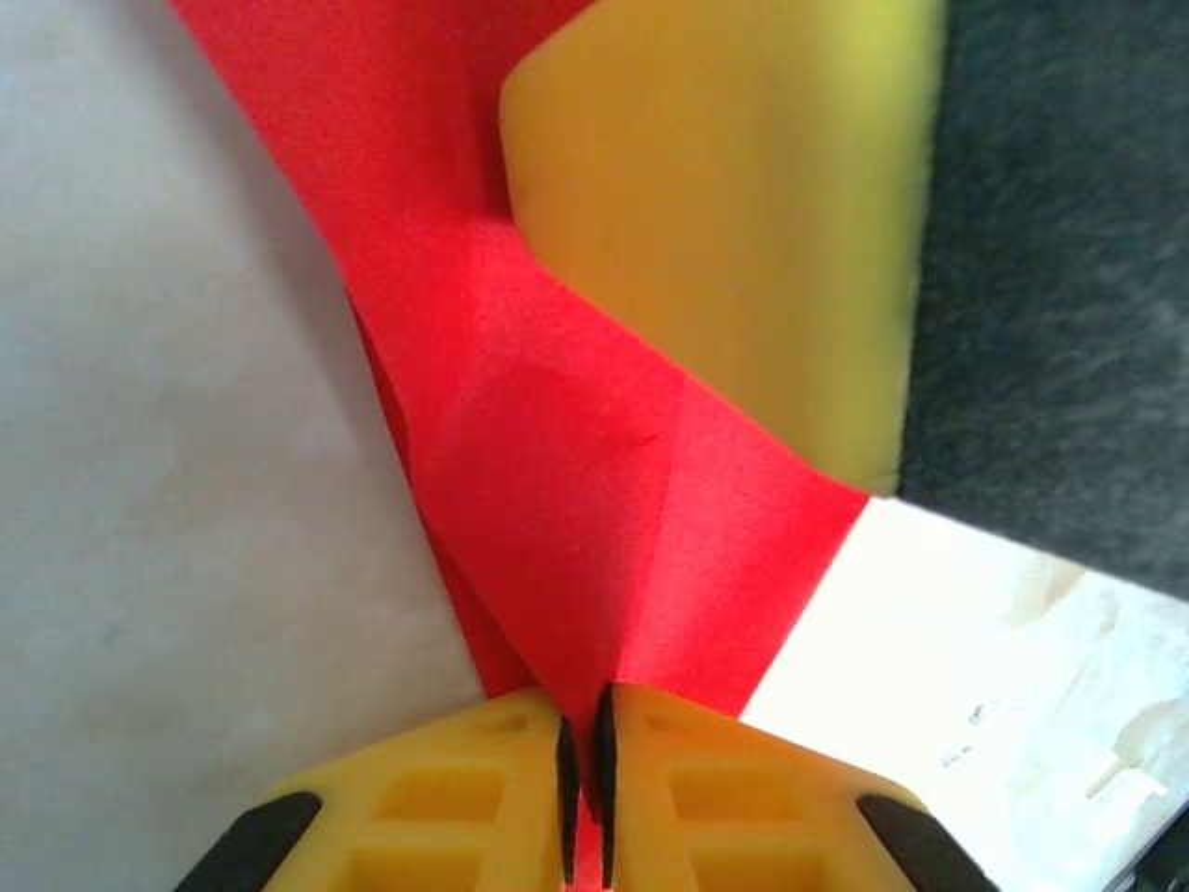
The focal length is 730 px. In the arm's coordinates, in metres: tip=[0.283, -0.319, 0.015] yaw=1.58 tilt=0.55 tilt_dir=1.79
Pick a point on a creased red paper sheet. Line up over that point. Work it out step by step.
Creased red paper sheet: pixel (625, 534)
Going straight down, the gripper lands at: (588, 719)
Gap right in the picture ~ 0.004 m
Gap up in the picture ~ 0.025 m
Picture right, in the arm's axes = (cos(yaw), sin(yaw)) = (cos(1.58), sin(1.58)) = (-0.009, 1.000)
Picture up, in the arm's axes = (-sin(yaw), cos(yaw)) = (-1.000, -0.009)
Move = gap right * picture right + gap up * picture up = 0.004 * (-0.009, 1.000) + 0.025 * (-1.000, -0.009) = (-0.025, 0.004) m
Target = tip + move = (0.283, -0.319) + (-0.025, 0.004) = (0.258, -0.315) m
Length of the move = sqrt((-0.025)**2 + 0.004**2) = 0.025 m
Already lined up (within 0.02 m)? 0.025 >= 0.02, so no
